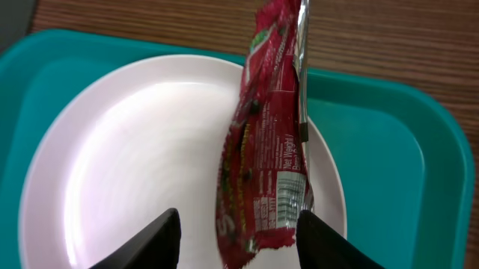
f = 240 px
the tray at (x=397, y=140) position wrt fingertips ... right: 4 in / up: 0 in / forward: 2 in
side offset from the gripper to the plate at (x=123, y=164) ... left: 3 in
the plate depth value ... 6 in
